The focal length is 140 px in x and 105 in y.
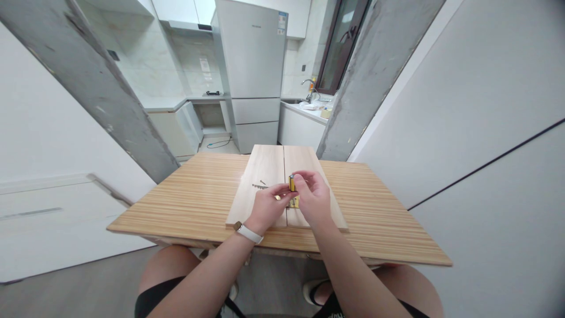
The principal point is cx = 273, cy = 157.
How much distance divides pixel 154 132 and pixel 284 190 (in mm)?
648

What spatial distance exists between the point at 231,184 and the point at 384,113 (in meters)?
0.753

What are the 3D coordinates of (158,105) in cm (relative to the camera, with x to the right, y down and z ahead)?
(-144.9, -86.7, 173.5)

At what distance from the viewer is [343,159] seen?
818mm

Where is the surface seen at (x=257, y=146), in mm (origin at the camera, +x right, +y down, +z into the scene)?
(-92, -77, 779)

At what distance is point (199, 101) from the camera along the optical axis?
200.0cm

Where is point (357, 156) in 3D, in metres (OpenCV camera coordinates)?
(0.489, -0.005, 0.806)

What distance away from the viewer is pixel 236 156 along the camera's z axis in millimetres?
690

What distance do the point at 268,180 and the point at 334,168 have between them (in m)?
0.354

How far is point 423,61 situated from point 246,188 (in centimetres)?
83.7

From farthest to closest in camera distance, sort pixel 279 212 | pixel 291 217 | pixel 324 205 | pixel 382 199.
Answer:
pixel 382 199 > pixel 291 217 > pixel 279 212 > pixel 324 205

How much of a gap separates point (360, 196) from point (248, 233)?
427 mm

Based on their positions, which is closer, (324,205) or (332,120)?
(324,205)

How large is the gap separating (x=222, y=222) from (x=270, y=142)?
1.590 metres

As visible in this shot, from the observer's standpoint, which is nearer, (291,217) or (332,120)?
(291,217)

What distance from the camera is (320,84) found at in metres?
1.908

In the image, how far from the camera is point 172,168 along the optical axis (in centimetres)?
68.3

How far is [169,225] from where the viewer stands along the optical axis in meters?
0.388

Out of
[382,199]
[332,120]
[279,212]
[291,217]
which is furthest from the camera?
[332,120]

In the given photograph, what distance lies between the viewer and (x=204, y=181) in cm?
52.2

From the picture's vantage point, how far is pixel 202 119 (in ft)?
8.038

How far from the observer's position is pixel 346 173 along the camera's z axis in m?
0.637

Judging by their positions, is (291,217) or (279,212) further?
(291,217)
